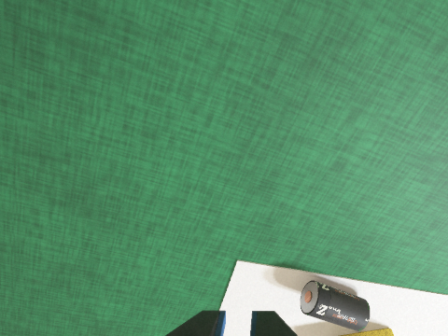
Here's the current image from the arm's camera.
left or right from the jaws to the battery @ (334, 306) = right
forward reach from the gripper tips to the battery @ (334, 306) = 5.1 in
